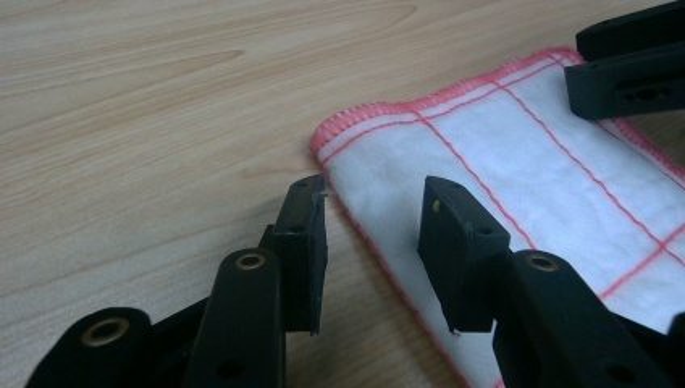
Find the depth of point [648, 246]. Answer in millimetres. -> It's about 108 millimetres away.
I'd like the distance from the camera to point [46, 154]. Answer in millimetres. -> About 111 millimetres.
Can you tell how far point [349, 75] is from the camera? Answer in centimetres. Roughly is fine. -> Somewhere near 15 centimetres.
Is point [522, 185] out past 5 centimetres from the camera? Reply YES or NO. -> YES
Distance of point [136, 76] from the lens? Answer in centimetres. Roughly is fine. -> I'd say 13 centimetres.
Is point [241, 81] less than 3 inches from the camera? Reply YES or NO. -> NO
